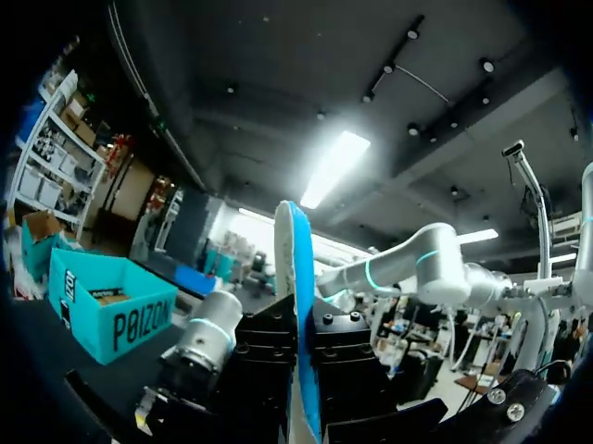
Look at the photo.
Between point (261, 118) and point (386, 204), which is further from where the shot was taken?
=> Point (386, 204).
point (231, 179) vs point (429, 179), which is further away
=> Point (231, 179).
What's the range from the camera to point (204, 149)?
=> ~3.97 m.
